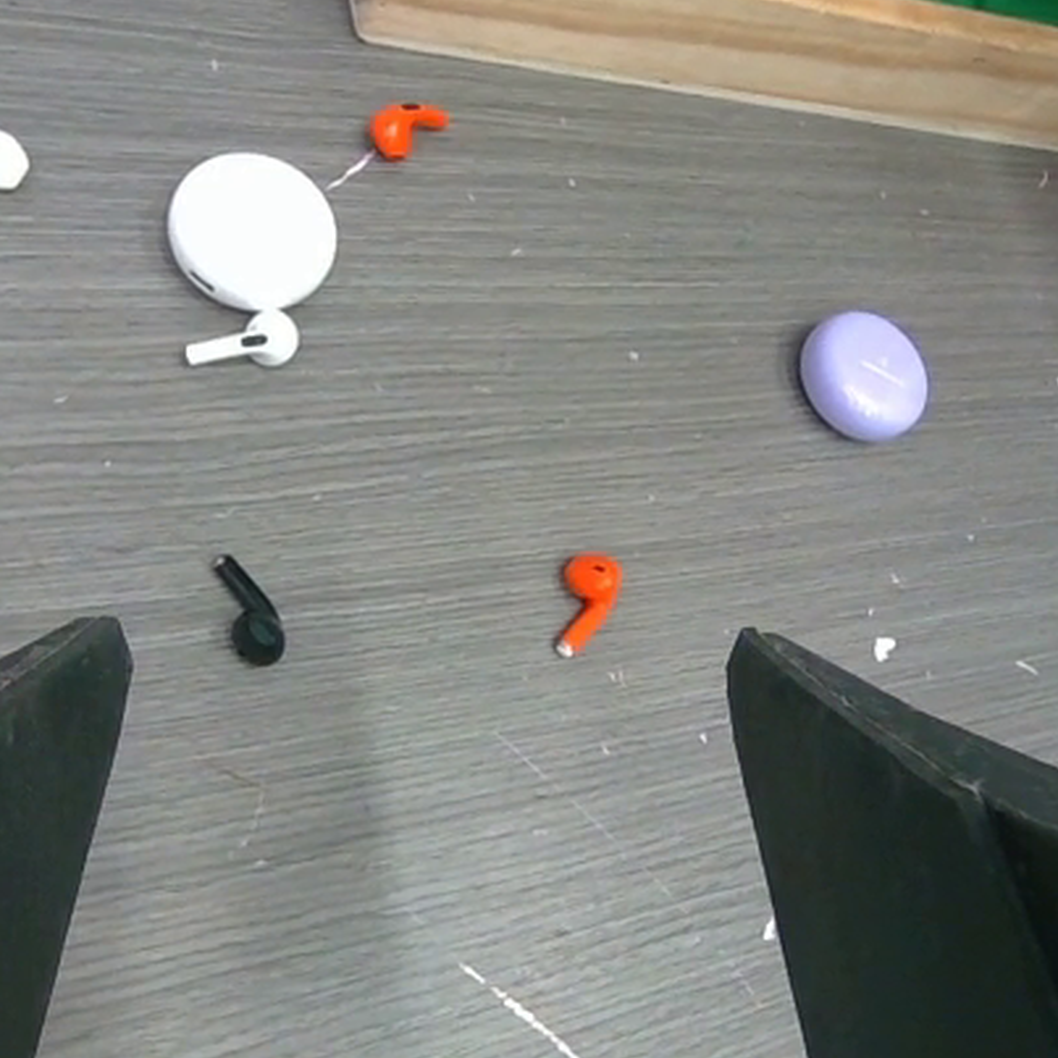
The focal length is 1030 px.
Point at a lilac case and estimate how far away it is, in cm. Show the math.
Position in the image: (865, 374)
Opposite edges: (812, 326), (912, 427)
Size in pixels = √((912 - 812)² + (427 - 326)²) = 142 px
Real size ≈ 5.0 cm
Depth = focal length × real size / size in pixels = 1030 × 5.0 / 142 = 36.3 cm
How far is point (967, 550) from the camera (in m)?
0.378
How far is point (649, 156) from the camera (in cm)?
38.9
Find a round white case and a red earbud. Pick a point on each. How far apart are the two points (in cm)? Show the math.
Round white case: at (250, 229), depth ≈ 29.7 cm
Red earbud: at (589, 594), depth ≈ 30.8 cm
Offset in the image plane ≈ 14.5 cm
Depth offset = 30.8 - 29.7 = 1.1 cm
Total distance = √(offset in the image plane² + depth offset²) = √(14.5² + 1.1²) = 14.5 cm
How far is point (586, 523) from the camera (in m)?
0.324
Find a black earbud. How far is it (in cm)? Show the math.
Position in the image: (250, 618)
Opposite edges: (230, 555), (267, 664)
Size in pixels = √((267 - 230)² + (664 - 555)²) = 115 px
Real size ≈ 3.2 cm
Depth = focal length × real size / size in pixels = 1030 × 3.2 / 115 = 28.7 cm
